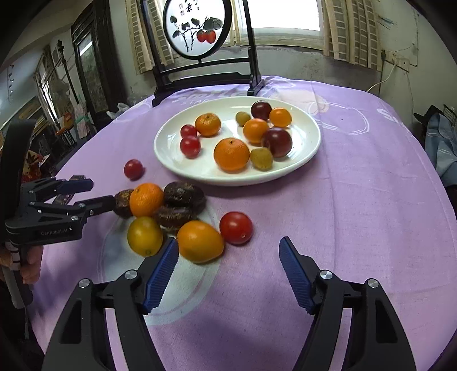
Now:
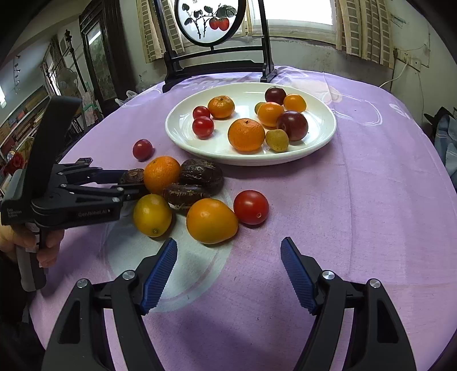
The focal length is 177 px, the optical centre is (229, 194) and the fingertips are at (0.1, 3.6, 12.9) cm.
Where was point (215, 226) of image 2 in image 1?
[203, 246]
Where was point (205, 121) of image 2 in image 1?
[192, 141]
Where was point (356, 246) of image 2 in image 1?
[340, 259]
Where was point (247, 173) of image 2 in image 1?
[233, 192]
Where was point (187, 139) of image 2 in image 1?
[174, 159]
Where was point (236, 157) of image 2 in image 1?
[221, 178]
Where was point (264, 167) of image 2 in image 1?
[249, 186]
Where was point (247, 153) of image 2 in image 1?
[233, 172]
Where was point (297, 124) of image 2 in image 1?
[281, 140]
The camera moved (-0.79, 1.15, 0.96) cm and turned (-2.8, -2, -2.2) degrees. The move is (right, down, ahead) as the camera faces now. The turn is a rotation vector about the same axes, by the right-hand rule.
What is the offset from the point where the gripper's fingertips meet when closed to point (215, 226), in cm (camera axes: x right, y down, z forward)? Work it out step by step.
In image 1: (203, 246)
Lens distortion: too large to triangulate
Depth by eye ≈ 12.7 cm
Right of the camera = (x - centre x) * depth / focal length = (215 - 229) * 12.7 / 177 = -1.0 cm
Down from the camera = (y - centre y) * depth / focal length = (226 - 194) * 12.7 / 177 = 2.3 cm
Offset = (right, down, depth) - fingertips = (-1.0, 2.3, 12.7) - (0.1, 3.6, 12.9) = (-1.1, -1.3, -0.2) cm
If I closed now, would that point be between the fingertips? maybe
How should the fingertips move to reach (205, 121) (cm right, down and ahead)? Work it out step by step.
In image 1: (192, 141)
Lens distortion: too large to triangulate
Depth by eye ≈ 22.2 cm
Right of the camera ≈ -3.2 cm
Down from the camera ≈ -9.9 cm
Offset = (right, down, depth) - fingertips = (-3.2, -9.9, 22.2) - (0.1, 3.6, 12.9) = (-3.3, -13.5, 9.3) cm
If I closed now, would that point be between the fingertips? no
